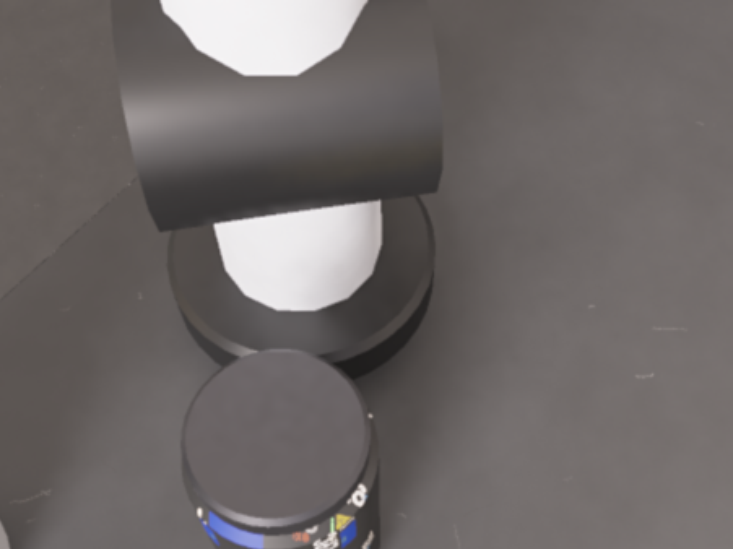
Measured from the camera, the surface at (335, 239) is 0.46m away.
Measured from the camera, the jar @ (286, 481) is 0.35m away.
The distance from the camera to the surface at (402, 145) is 0.39m.
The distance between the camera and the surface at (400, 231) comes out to 0.53m.
